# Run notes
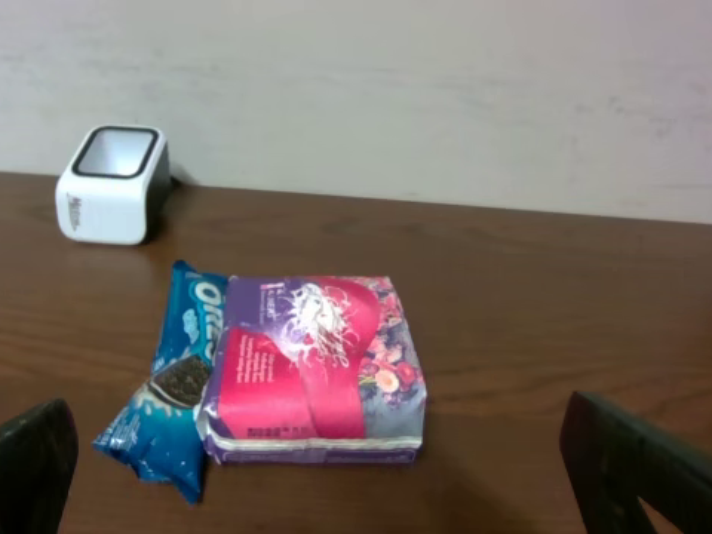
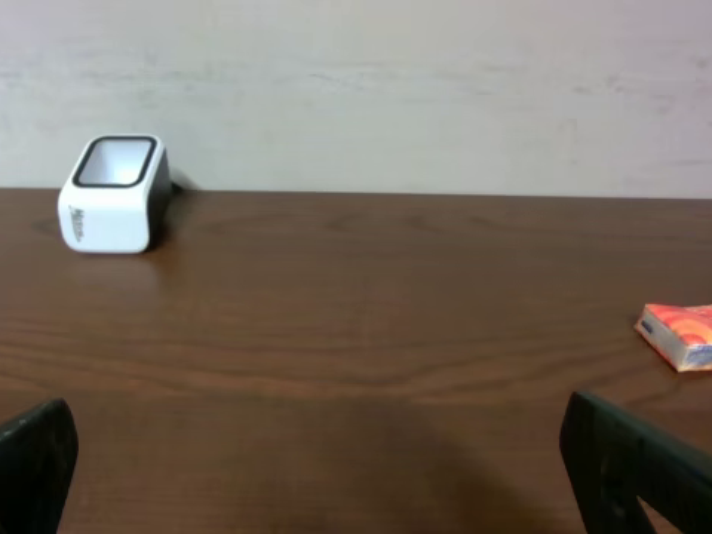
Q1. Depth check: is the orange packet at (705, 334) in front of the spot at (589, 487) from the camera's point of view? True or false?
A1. false

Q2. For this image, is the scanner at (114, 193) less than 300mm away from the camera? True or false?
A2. false

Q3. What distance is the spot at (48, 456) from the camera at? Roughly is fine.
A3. The image puts the spot at (48, 456) at a depth of 78mm.

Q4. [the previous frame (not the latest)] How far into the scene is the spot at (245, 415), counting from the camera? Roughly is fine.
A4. The spot at (245, 415) lies at roughly 240mm from the camera.

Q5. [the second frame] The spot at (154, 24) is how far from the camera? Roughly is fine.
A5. The estimated depth of the spot at (154, 24) from the camera is 491mm.

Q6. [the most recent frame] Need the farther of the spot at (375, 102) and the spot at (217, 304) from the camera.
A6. Comparing the spot at (375, 102) with the spot at (217, 304), the object at greater depth is the spot at (375, 102).

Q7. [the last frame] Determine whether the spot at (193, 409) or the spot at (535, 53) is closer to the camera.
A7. Comparing the spot at (193, 409) and the spot at (535, 53), the smaller distance from the camera belongs to the spot at (193, 409).

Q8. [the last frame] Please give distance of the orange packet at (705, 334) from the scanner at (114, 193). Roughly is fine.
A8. The estimated distance from the scanner at (114, 193) to the orange packet at (705, 334) is 485mm.

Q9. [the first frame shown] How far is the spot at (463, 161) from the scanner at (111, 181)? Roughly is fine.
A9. The scanner at (111, 181) lies at a distance from the spot at (463, 161) of about 391mm.

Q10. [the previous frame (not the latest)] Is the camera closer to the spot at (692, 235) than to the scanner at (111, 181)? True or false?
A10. false

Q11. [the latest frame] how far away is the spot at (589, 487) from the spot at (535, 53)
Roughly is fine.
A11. The Euclidean distance from the spot at (535, 53) to the spot at (589, 487) measures 545mm.

